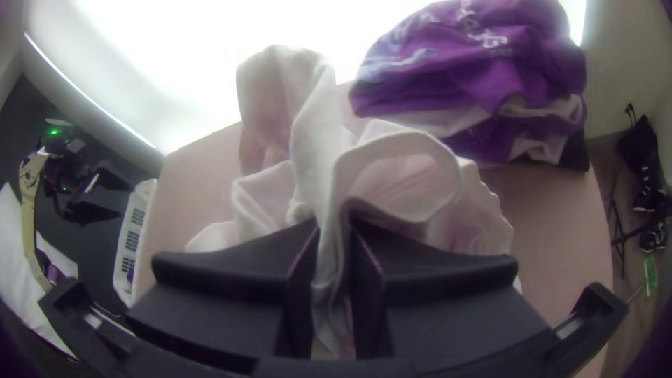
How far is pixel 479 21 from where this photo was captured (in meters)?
0.19

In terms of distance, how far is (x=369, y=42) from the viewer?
512 millimetres

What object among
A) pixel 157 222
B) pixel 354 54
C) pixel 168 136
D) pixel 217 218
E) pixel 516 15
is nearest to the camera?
pixel 516 15

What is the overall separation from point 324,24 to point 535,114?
457 millimetres

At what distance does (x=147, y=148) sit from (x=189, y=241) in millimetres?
959

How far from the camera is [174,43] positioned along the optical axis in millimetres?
502

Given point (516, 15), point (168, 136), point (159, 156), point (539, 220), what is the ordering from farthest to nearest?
1. point (159, 156)
2. point (168, 136)
3. point (539, 220)
4. point (516, 15)

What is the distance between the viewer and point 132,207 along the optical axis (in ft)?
2.92

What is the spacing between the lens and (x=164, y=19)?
0.43 meters

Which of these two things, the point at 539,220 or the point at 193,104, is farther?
the point at 193,104

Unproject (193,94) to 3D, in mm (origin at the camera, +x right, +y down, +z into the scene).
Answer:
(-480, -222, 682)

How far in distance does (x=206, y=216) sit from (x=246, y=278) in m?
0.56

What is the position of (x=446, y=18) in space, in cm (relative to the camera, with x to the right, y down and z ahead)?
(12.7, -16.4, 22.1)

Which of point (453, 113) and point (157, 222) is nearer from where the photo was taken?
point (453, 113)

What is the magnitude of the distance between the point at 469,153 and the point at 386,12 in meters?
0.37

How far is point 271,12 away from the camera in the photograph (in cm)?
45.6

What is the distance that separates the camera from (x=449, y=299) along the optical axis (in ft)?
0.13

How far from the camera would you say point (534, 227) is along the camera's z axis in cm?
21.1

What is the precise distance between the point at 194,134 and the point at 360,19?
797 millimetres

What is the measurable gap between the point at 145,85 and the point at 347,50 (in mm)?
721

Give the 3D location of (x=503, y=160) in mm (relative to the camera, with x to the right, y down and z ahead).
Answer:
(202, 1, 241)

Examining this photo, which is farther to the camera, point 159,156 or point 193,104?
point 159,156

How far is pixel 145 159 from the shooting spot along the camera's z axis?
3.493 ft
